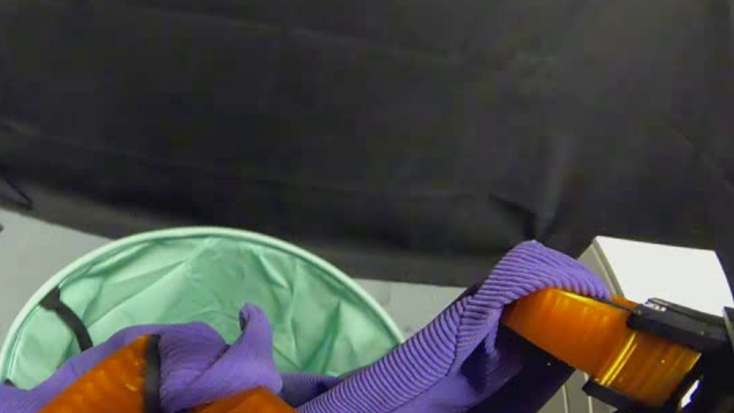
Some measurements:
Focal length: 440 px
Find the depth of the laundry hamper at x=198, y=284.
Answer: 16.8 inches.
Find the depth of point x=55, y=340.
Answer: 11.0 inches.
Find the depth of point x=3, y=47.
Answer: 18.6 inches.
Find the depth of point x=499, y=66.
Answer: 28.2 inches.
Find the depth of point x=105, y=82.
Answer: 22.6 inches.
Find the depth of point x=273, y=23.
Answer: 22.9 inches.
